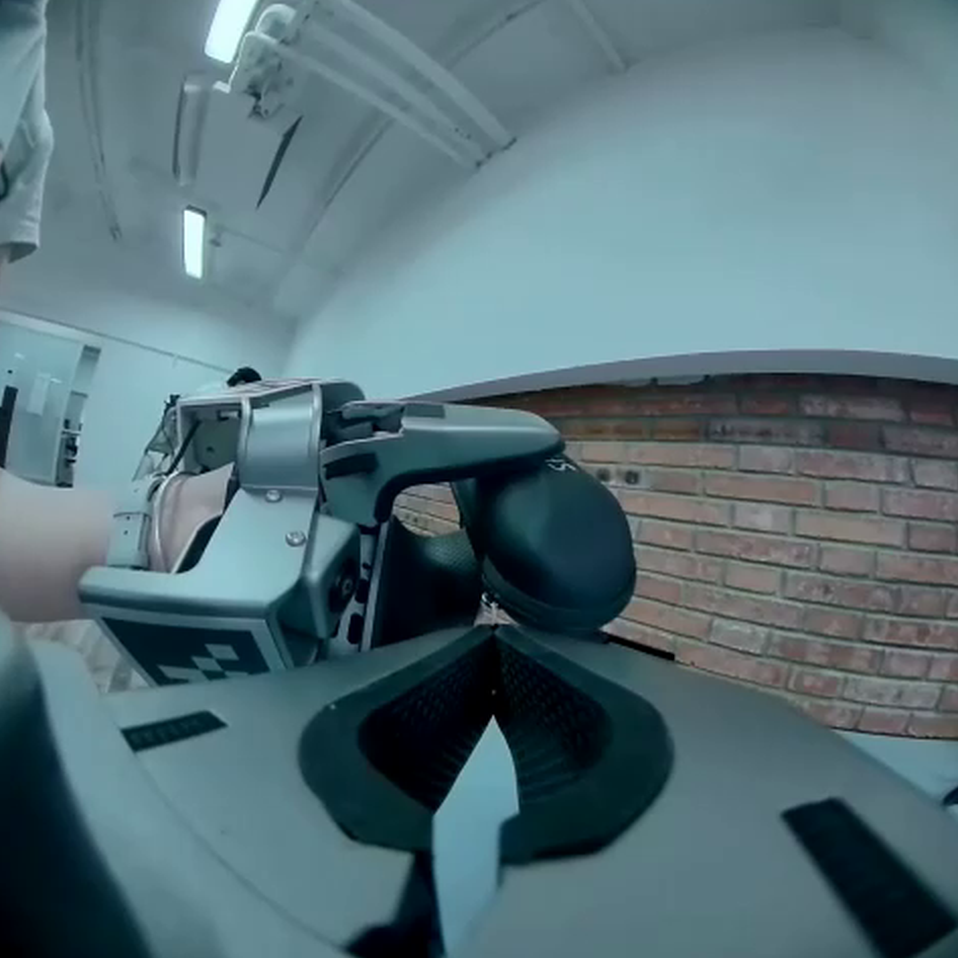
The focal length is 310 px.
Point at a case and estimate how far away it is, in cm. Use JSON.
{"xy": [545, 539], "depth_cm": 11.4}
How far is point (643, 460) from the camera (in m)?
0.675
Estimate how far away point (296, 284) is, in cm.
277.6
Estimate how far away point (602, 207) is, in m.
0.698
